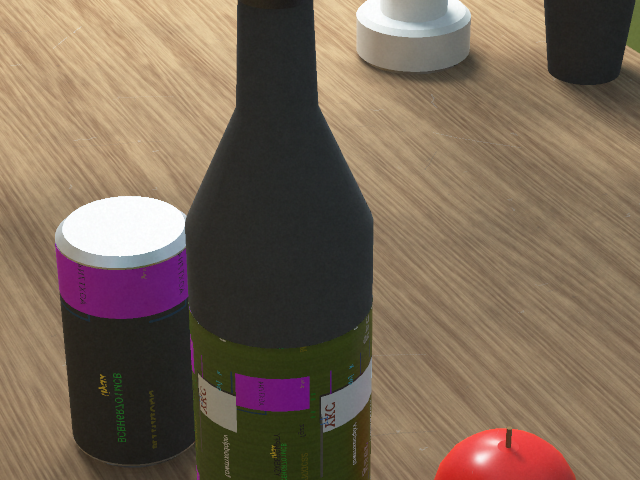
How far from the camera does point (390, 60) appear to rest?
4.133 ft

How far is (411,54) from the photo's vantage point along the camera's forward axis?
125.3 centimetres

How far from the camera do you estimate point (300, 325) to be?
68.0 cm

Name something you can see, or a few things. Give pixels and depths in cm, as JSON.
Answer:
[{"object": "can", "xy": [127, 330], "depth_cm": 81.8}]

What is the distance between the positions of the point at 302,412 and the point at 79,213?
193 millimetres

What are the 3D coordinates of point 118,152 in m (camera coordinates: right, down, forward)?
(-0.134, -0.058, 1.160)

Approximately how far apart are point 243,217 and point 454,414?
0.273 m

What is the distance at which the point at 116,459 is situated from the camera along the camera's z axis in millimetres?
857

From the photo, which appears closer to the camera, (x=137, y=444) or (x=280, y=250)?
(x=280, y=250)

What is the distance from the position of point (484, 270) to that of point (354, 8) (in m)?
0.408

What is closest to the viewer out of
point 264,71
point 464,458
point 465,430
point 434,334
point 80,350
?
point 264,71

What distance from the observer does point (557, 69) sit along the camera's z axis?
1253 millimetres

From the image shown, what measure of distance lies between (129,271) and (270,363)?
0.450ft

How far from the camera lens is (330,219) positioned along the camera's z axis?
671mm

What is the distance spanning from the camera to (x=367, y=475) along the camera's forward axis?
0.750 m

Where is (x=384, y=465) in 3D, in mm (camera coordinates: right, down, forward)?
(32, 112, 864)

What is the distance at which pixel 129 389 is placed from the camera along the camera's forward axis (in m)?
0.835

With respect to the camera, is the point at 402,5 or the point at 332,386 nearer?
the point at 332,386
